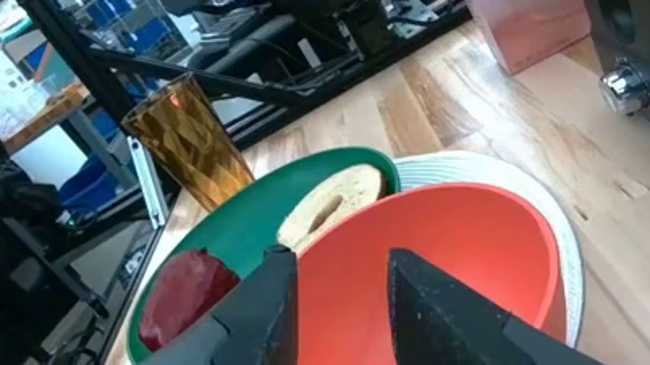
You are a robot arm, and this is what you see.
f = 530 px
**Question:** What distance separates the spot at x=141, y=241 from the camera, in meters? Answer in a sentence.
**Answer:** In camera coordinates, the spot at x=141, y=241 has a depth of 0.702 meters.

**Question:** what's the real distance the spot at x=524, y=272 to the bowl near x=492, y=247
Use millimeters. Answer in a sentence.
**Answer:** The 3D distance between the spot at x=524, y=272 and the bowl near x=492, y=247 comes to 24 millimeters.

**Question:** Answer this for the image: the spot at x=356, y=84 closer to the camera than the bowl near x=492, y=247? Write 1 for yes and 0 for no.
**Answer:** 0

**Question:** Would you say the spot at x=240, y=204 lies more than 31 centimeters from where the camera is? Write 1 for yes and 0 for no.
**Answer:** 1

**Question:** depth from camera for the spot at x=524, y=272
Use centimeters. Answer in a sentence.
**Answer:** The spot at x=524, y=272 lies at roughly 25.1 centimeters from the camera.

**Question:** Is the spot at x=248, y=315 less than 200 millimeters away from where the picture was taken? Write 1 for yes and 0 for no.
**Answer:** 1

